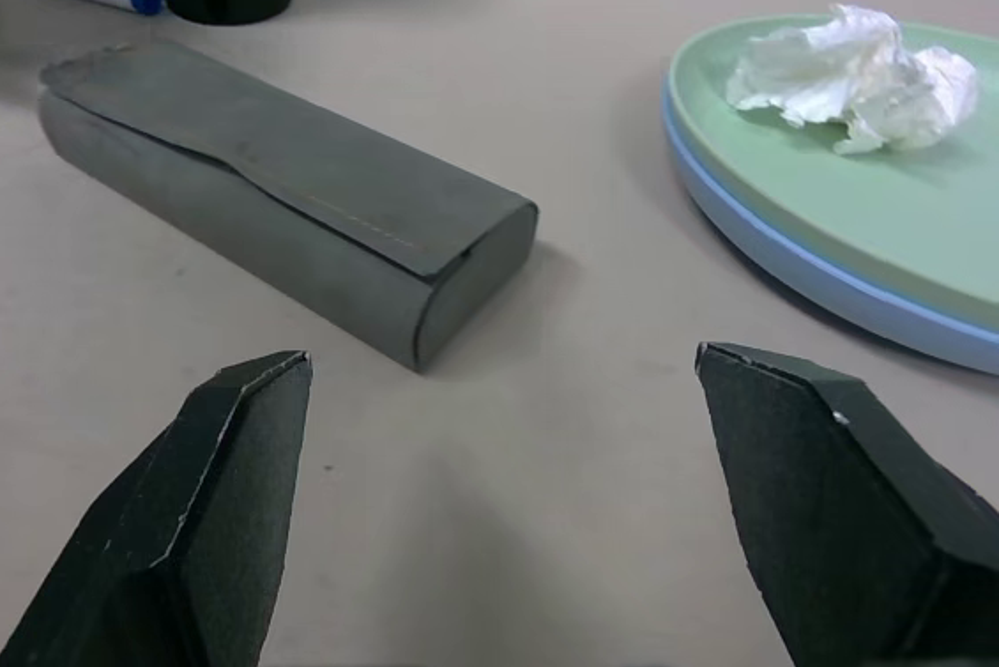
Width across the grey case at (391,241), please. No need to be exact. Around 5 cm across.
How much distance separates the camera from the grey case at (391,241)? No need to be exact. That's 16 cm.
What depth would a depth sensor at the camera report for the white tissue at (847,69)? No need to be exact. Maybe 22 cm.
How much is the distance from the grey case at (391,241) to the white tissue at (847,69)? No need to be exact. Approximately 17 cm.
